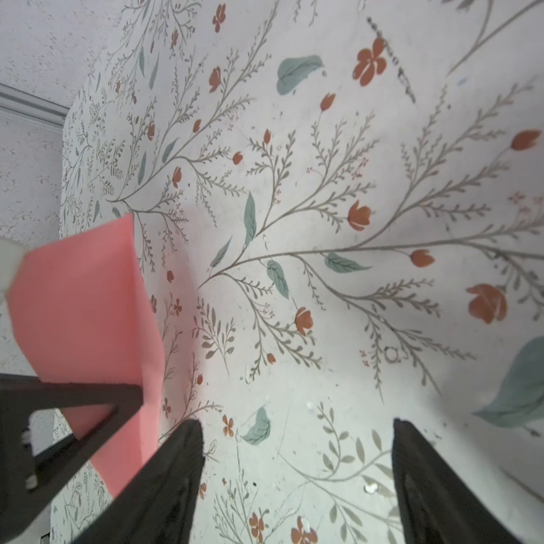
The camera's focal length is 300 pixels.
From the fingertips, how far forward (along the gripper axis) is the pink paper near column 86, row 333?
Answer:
Approximately 0.084 metres
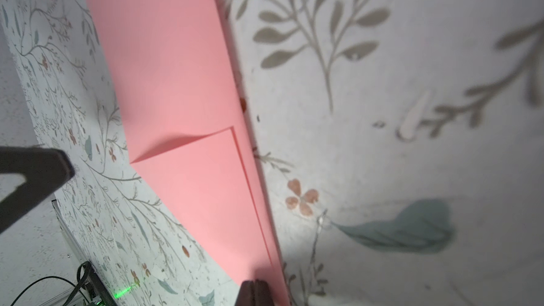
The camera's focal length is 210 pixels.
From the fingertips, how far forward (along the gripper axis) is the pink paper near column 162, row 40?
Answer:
Approximately 0.043 metres
